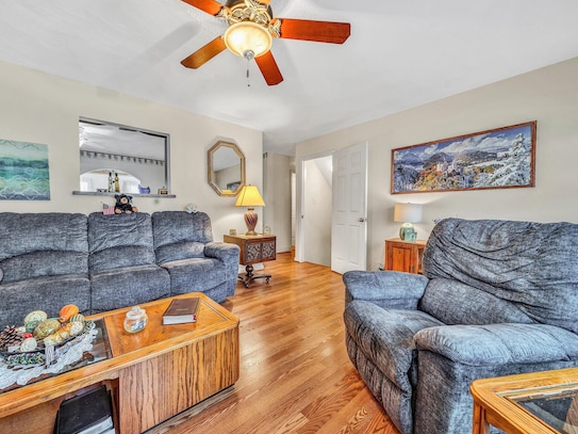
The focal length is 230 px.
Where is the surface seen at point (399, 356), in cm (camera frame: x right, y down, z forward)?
(48, 61, 106)

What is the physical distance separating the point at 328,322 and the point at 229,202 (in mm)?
2328

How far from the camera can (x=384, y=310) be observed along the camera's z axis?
143 centimetres

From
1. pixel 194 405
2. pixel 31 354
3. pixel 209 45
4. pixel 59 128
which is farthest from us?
pixel 59 128

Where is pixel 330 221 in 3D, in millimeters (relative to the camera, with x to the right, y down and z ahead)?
(763, 84, 4578)

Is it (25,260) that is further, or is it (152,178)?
(152,178)

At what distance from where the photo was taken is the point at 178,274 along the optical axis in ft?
6.90

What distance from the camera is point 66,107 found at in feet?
7.39

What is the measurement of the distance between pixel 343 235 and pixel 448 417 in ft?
9.78

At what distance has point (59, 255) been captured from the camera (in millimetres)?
1913

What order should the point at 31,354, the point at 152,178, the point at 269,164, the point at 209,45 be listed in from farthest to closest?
the point at 269,164, the point at 152,178, the point at 209,45, the point at 31,354

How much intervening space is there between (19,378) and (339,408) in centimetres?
141

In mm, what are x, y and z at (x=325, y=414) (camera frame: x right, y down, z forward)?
(174, 1012, 1206)

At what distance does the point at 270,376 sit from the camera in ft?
4.73

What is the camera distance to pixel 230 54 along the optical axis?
77.8 inches

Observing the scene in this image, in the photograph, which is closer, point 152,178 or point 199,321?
point 199,321

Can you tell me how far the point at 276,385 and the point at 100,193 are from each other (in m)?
2.68

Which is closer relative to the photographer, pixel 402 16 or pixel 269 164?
pixel 402 16

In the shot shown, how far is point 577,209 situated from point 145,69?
4170 mm

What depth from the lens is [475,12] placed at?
1.69 m

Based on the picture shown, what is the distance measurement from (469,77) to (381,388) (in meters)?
2.95

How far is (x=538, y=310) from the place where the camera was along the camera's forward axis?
1.14 meters

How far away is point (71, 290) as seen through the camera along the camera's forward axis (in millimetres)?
1593
